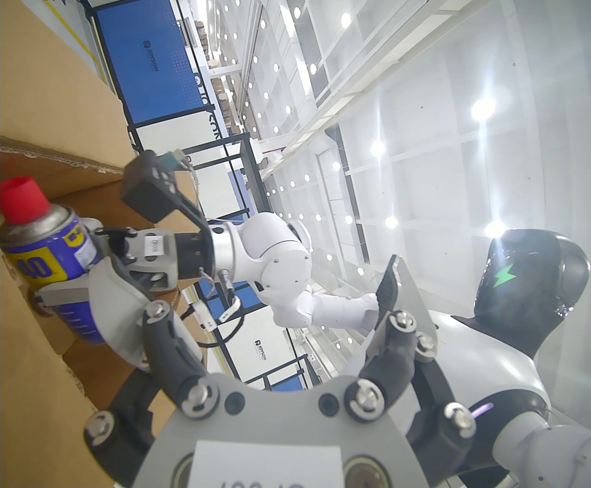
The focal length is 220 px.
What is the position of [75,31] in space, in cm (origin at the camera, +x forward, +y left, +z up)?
(181.0, 199.2, 207.8)

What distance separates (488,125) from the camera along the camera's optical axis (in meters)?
3.13

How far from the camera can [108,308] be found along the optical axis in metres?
0.08

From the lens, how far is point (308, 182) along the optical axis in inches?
285.67

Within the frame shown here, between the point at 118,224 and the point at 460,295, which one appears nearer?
the point at 118,224

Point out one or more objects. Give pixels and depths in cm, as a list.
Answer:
- spray can (46, 259): 17.3 cm

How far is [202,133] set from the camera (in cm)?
274.4

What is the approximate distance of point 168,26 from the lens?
7.823 feet

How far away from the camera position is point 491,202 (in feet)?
11.22

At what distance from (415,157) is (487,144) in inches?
47.27

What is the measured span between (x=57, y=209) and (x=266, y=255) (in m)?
0.21

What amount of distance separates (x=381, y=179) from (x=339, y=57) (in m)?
2.82

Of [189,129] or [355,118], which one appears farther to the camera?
[355,118]

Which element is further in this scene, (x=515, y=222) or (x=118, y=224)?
(x=515, y=222)

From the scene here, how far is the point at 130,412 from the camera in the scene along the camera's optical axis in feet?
0.22

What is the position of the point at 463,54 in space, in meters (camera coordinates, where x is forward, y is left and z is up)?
(3.057, -2.777, 2.964)

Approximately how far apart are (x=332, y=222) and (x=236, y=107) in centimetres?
522.2

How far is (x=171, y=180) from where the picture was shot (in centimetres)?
18.5
